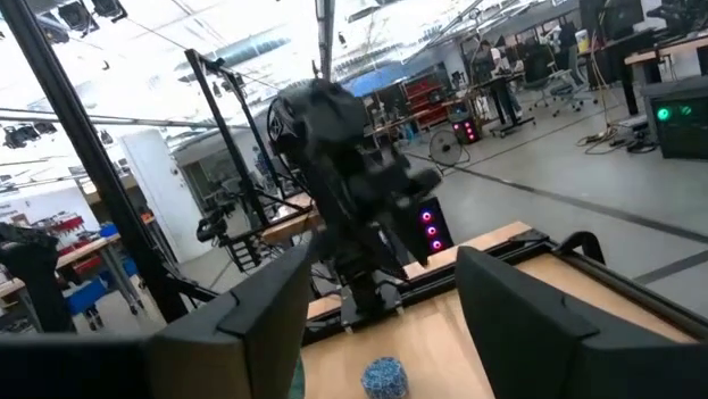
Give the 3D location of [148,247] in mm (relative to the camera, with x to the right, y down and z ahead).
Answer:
(-386, 89, 689)

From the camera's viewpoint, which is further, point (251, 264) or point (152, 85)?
point (152, 85)

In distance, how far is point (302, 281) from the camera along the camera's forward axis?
3.61 inches

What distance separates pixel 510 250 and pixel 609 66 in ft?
12.93

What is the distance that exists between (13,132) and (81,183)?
94.2 cm

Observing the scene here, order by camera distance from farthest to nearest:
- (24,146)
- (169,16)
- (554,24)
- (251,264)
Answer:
(554,24), (24,146), (169,16), (251,264)

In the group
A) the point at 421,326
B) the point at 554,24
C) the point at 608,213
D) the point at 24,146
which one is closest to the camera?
the point at 421,326

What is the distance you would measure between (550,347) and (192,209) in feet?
19.18

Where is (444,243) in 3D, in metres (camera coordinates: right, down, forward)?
(0.687, 0.335, 2.802)

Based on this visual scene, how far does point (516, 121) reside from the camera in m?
5.82

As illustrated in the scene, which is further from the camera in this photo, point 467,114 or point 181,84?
point 467,114

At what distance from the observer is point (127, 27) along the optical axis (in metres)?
3.87

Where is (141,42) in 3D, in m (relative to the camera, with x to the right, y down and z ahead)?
(-2.438, -1.799, 4.190)

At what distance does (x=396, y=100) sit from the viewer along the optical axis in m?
5.69

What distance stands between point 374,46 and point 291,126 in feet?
18.10

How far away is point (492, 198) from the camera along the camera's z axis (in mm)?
3658

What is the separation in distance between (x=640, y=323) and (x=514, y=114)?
5.88 meters

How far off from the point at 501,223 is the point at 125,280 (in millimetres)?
4456

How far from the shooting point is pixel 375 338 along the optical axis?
0.67 meters

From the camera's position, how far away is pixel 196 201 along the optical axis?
5434 millimetres

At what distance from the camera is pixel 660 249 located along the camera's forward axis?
1939mm

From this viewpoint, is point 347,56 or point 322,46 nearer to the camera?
point 322,46

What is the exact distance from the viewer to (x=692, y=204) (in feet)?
7.29
